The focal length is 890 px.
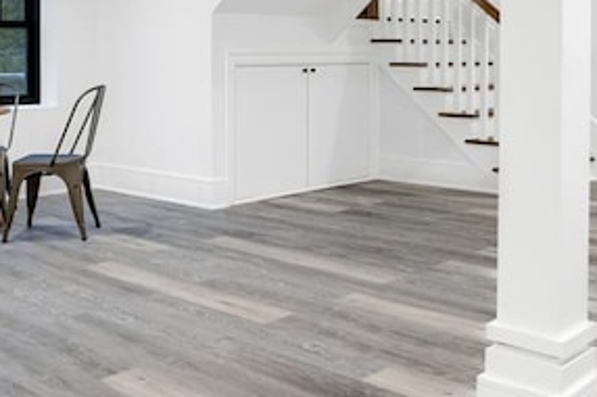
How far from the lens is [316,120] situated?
693 cm

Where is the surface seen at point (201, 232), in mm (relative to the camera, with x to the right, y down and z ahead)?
(-573, 204, 5362)

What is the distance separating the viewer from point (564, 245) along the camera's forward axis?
222 cm

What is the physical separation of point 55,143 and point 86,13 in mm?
1036

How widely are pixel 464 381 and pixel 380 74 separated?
482 centimetres

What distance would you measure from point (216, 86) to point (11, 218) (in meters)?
1.70

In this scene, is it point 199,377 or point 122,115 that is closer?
point 199,377

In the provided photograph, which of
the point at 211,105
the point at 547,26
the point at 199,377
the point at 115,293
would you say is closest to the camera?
the point at 547,26

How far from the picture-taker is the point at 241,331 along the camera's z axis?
344 cm

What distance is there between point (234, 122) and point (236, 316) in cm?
285

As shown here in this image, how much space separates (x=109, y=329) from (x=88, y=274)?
0.92 meters

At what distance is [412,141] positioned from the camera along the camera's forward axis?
7252 mm

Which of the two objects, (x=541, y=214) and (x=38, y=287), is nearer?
(x=541, y=214)

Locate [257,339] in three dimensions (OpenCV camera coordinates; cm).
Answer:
(-15, 52, 333)

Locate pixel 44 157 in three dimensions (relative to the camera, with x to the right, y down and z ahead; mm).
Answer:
(-1441, -235, 5186)

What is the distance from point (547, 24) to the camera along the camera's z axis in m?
2.19

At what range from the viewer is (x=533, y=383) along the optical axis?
2259 mm

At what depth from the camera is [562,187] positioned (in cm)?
219

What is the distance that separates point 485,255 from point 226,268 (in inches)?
53.0

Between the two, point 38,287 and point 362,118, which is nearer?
point 38,287

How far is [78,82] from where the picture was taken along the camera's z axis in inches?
275

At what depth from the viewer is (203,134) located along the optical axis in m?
6.27

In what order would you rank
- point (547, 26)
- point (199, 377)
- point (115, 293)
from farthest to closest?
point (115, 293), point (199, 377), point (547, 26)
